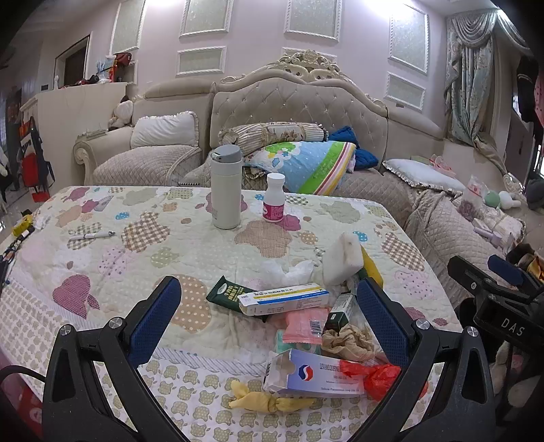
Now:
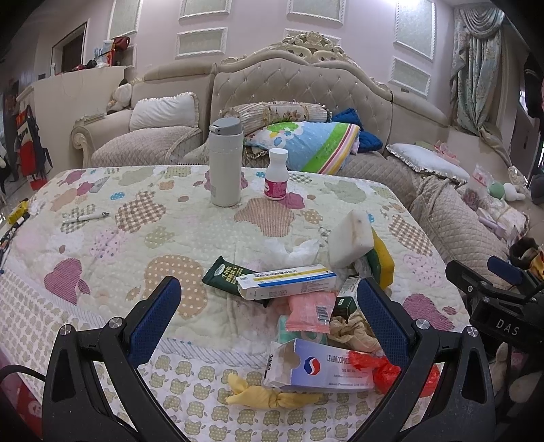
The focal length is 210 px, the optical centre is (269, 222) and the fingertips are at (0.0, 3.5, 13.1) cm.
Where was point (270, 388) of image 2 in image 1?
[269, 393]
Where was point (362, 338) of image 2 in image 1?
[352, 349]
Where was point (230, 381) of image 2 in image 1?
[233, 387]
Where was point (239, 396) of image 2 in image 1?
[241, 401]
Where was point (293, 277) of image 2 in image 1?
[290, 295]
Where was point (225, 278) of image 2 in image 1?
[228, 297]
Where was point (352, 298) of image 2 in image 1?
[343, 313]
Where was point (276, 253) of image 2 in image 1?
[274, 273]
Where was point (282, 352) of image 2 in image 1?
[279, 360]
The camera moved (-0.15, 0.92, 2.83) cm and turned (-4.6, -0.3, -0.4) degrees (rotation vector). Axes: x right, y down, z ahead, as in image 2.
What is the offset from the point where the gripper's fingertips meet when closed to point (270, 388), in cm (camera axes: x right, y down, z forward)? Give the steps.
Same point in image 1: (269, 393)
Lens distortion: too large to triangulate
Estimated depth ≈ 15.9 cm
Right of the camera ≈ 0.1 cm
Down from the camera ≈ 16.4 cm
From the fingertips = (right, down, depth) − fingertips = (0.1, 16.4, 15.9) − (0.0, 3.5, 13.1) = (0.1, 12.9, 2.8) cm
Would the fingertips close on that exact spot? no
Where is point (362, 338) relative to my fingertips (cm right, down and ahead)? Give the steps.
Same point in image 1: (352, 349)
Lens distortion: large, but it has little effect on this depth
Corrected for the turn = (352, 349) rotated by (4.6, 0.3, 0.4) degrees = (349, 328)
Disparity in x = 349 − 362 = -13 px
Pixels from centre = 349 − 269 = 80 px
Depth = (focal length × move right − pixels from centre × move ahead) / disparity = (210 × (-0.15) − 80 × 2.83) / (-13) = (-31.5 − 226.4) / (-13) = -257.9 / (-13) = 19.8 cm
Right of the camera ≈ 10.7 cm
Down from the camera ≈ 13.4 cm
From the fingertips = (right, down, depth) − fingertips = (10.7, 13.4, 19.8) − (0.0, 3.5, 13.1) = (10.7, 9.9, 6.7) cm
Would the fingertips close on that exact spot? no
